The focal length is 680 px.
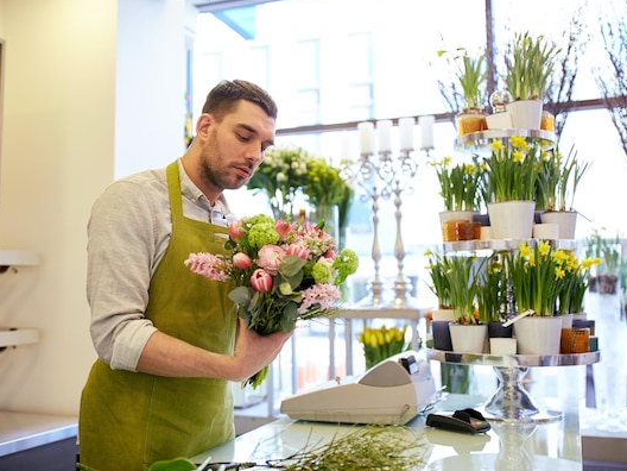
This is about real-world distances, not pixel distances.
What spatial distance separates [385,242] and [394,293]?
2.23ft

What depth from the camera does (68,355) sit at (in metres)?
2.88

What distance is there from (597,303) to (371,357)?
1.14 m

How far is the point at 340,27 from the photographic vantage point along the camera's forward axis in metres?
4.67

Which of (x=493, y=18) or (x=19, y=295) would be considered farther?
(x=493, y=18)

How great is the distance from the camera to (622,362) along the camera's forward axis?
3.34 m

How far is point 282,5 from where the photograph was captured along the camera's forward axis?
4849mm

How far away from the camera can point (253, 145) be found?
172 cm

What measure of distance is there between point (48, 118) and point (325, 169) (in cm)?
156

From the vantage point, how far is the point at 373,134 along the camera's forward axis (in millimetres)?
3928

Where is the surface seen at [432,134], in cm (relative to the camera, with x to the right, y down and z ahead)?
(65, -55, 370)

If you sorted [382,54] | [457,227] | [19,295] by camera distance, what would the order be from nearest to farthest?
1. [457,227]
2. [19,295]
3. [382,54]

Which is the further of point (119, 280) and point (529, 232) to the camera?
point (529, 232)

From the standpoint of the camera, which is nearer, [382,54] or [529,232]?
[529,232]

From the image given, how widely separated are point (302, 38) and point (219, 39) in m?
0.64

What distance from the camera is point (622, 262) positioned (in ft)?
10.8

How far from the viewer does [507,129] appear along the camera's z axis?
7.20 feet

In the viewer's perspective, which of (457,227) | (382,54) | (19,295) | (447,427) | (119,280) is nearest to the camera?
(119,280)

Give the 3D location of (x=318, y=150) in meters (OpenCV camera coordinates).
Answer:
(0.04, -0.58, 4.64)

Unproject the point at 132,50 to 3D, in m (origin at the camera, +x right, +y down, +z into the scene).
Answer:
(-0.80, -0.82, 2.99)

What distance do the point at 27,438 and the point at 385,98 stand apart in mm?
3051

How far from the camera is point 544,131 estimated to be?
2.25 metres

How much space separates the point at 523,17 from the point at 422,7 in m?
0.79
